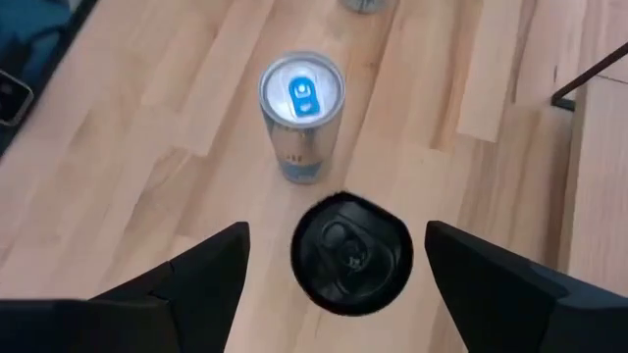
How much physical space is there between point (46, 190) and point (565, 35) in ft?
1.899

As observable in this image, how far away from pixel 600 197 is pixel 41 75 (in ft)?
1.820

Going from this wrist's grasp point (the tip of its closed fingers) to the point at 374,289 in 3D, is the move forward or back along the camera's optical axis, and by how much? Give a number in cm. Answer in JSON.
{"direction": "forward", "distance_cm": 2.8}

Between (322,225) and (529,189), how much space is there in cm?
26.8

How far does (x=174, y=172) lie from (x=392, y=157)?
0.218 meters

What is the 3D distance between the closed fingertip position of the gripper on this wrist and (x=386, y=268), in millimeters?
42

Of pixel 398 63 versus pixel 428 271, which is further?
pixel 398 63

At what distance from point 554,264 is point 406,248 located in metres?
0.240

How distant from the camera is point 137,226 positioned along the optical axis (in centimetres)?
29.8

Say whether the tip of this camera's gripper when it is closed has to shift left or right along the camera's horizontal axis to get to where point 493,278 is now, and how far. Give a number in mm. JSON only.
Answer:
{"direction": "right", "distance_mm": 32}

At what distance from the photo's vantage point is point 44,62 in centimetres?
34.5

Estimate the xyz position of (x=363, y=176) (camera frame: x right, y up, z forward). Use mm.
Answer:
(51, 3, 313)

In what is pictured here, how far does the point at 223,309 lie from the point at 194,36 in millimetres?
353

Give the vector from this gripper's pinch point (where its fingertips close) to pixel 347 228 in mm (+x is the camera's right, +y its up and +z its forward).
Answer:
(6, -4, 35)

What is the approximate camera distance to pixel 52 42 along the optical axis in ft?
1.156

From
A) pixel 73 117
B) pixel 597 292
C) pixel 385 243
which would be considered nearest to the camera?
pixel 597 292

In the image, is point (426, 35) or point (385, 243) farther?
point (426, 35)

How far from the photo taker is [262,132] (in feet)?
1.064

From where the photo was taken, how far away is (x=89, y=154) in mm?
317

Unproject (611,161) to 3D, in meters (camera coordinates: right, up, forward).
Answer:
(0.260, 0.015, 0.272)

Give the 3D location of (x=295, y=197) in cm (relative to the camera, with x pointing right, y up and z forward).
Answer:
(-1.6, -1.8, 30.7)

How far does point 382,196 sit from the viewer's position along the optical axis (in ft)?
1.011

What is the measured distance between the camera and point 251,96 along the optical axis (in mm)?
335

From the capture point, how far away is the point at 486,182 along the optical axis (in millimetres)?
312

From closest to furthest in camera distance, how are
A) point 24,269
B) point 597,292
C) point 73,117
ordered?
1. point 597,292
2. point 24,269
3. point 73,117

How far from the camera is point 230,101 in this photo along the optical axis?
0.334m

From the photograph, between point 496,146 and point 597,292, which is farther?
point 496,146
